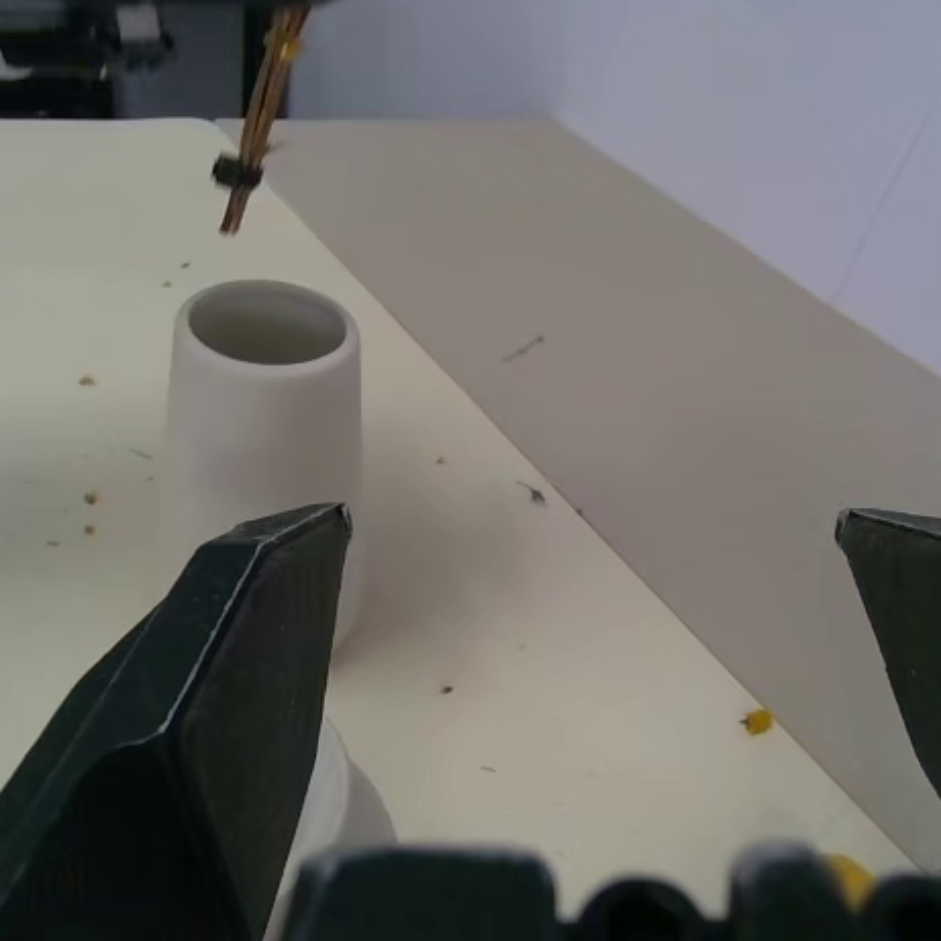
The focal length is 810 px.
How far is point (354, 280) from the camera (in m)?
0.570
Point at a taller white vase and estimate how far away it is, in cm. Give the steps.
Pixel: (262, 429)
Edge pixels: (165, 457), (360, 465)
Size in pixels = sqrt((360 - 165)^2 + (465 - 457)^2) = 195 px
Actual size: about 6.5 cm
Distance = focal length * actual size / size in pixels = 810 * 6.5 / 195 = 27.0 cm
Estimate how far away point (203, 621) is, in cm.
6.6
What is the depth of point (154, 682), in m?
0.061
